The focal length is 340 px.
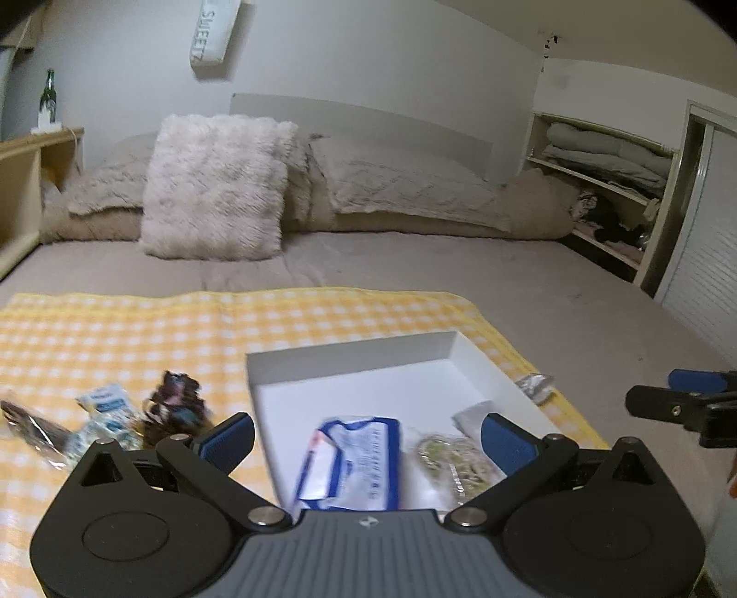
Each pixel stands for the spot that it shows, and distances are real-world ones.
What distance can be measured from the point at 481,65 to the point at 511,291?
113.4 centimetres

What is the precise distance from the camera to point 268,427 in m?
0.362

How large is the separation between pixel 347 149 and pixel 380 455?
1.037 metres

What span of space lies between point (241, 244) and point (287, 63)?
78.1cm

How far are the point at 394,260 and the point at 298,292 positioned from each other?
32.4 centimetres

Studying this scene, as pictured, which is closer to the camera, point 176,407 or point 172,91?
point 176,407

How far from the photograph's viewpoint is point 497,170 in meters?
1.473

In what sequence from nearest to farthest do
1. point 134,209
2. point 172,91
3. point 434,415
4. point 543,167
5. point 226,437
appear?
point 226,437 < point 434,415 < point 134,209 < point 172,91 < point 543,167

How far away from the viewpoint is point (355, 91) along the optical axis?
1.053m

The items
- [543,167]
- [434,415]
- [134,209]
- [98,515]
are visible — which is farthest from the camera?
[543,167]

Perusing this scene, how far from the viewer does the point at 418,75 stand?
1079 millimetres

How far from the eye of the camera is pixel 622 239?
1.179 meters

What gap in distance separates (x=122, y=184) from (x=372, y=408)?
82.3 centimetres

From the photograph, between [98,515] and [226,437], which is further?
[226,437]

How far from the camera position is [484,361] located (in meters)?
0.466

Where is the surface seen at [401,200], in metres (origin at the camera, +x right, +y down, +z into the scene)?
(0.102, -0.414, 0.991)

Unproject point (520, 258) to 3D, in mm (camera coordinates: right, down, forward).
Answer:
(518, -261, 1065)

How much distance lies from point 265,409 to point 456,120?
1440 mm

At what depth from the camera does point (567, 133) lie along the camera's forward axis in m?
1.208

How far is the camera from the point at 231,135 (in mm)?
656

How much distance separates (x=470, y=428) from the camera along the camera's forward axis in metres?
0.388

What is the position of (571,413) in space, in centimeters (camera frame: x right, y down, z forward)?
(31.7, 12.2, 45.9)

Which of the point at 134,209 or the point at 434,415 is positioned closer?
the point at 434,415
